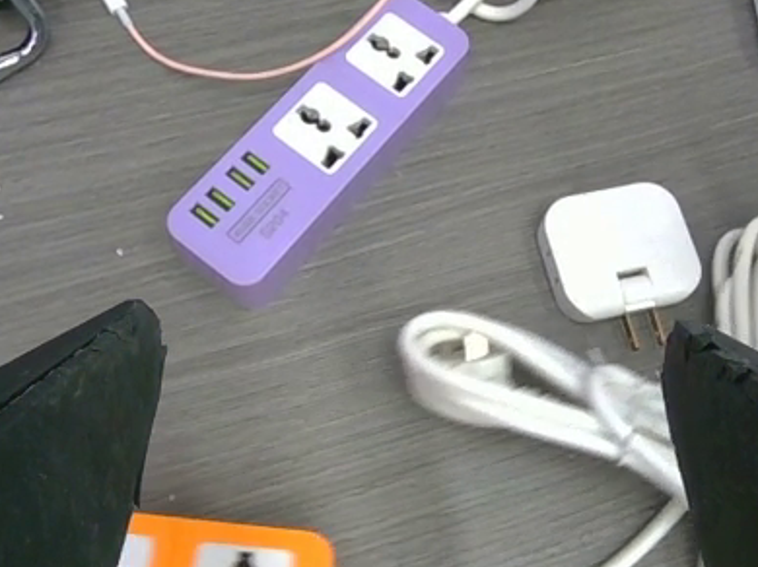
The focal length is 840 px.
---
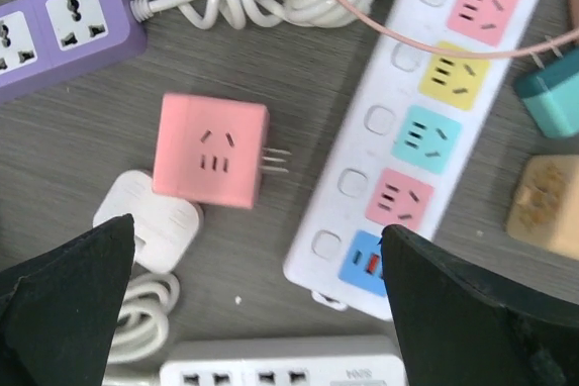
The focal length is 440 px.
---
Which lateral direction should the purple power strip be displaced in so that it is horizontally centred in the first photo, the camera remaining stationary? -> right
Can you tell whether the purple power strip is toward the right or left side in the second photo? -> left
